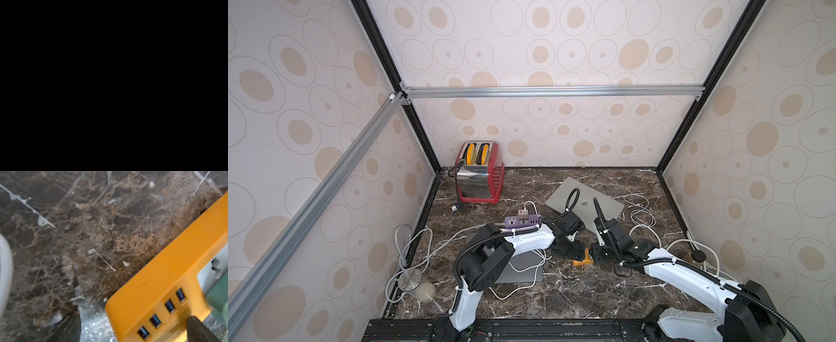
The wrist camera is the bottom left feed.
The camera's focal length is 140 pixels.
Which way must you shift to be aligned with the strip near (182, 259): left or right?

Right.

